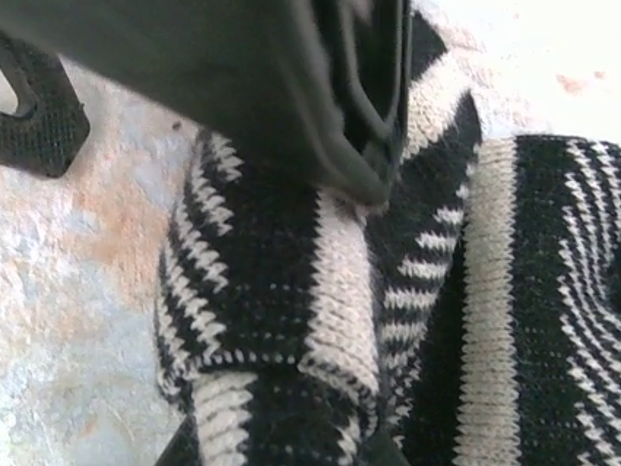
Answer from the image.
1. Is the distance from the camera to the spot at pixel [352, 411] greater than the distance to the spot at pixel [31, 325]?
no
2. So how far away from us is the spot at pixel [249, 335] in this picture? Report lengths in m.
0.065 metres
3. What distance separates the spot at pixel [579, 382] from the camera? Report lengths in m.
0.106 metres
4. is the spot at pixel [348, 311] further away than 0.04 metres from cam
yes
5. Depth estimate for the spot at pixel [390, 268], please. Report lengths in m.
0.088 metres
6. Please report the distance between the lens and the spot at pixel [234, 183]. Report lengths in m.
0.077 metres
